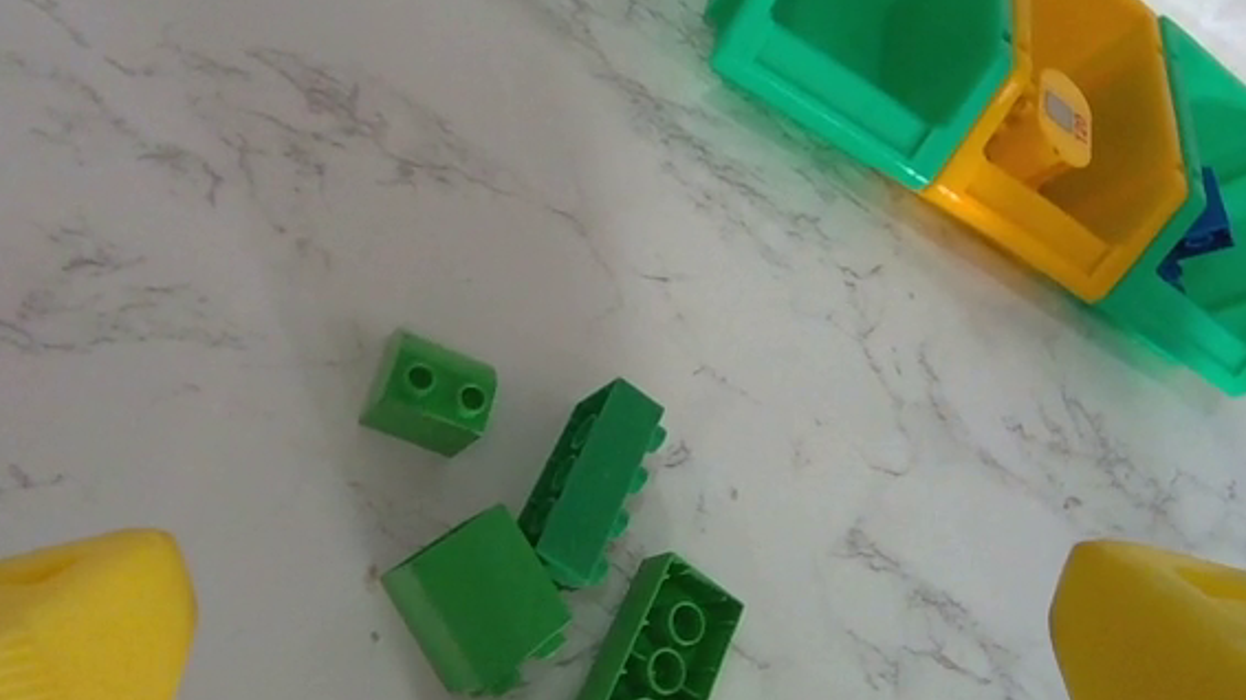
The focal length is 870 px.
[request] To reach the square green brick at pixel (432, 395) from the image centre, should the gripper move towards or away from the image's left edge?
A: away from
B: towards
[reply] B
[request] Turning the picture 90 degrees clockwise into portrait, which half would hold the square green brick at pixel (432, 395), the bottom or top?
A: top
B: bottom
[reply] A
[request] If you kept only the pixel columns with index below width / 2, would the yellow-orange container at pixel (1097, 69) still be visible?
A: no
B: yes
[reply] A
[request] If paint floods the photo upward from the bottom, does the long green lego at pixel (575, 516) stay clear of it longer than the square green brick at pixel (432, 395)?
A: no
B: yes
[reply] A
